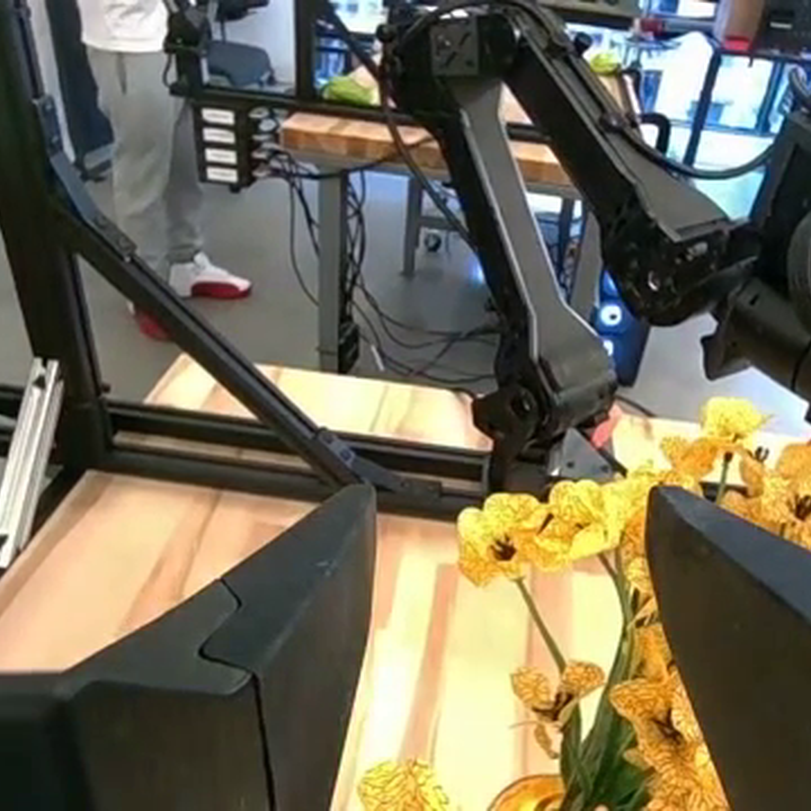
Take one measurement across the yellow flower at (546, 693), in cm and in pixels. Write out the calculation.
True size ≈ 2.1 cm
Edge pixels: (514, 672), (574, 711)
Apparent size = √((574 − 514)² + (711 − 672)²) = 72 px
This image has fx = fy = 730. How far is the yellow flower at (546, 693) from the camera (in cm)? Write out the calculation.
Distance from the camera = focal length × true size ÷ apparent size = 730 × 2.1 ÷ 72 = 21.3 cm
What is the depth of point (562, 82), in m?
0.439
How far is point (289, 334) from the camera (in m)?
2.338
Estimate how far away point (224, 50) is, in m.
1.670
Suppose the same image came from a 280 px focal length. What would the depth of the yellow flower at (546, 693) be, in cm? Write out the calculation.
Distance from the camera = focal length × true size ÷ apparent size = 280 × 2.1 ÷ 72 = 8.2 cm
